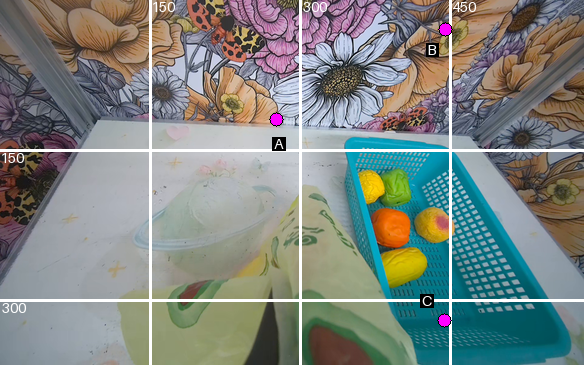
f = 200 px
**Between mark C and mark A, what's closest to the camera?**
mark C

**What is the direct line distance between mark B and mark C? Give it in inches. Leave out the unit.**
21.8

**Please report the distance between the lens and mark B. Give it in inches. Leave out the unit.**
17.8

